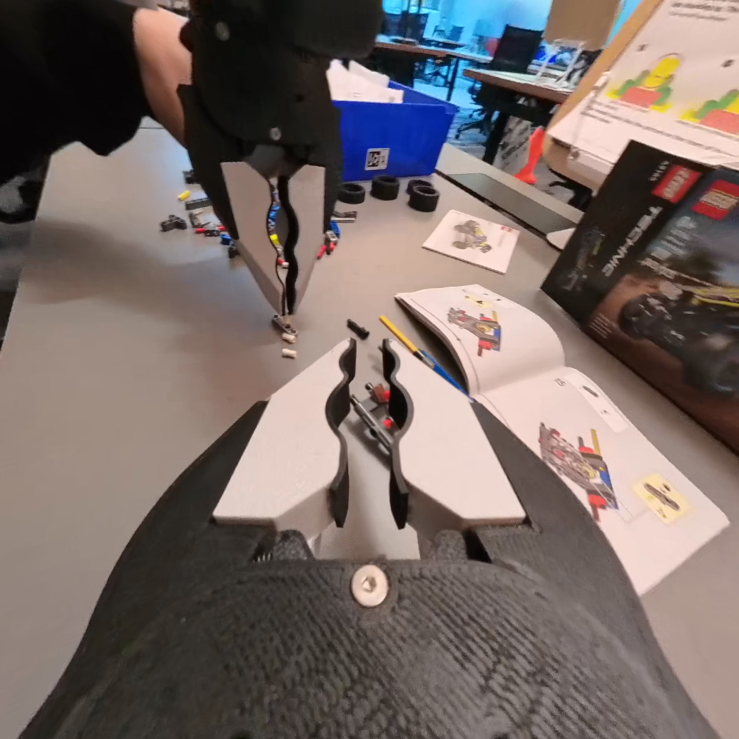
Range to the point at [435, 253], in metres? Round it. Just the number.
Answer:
0.38
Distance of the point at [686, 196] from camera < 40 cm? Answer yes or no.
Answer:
Yes
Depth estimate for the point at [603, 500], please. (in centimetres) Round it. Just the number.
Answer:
19
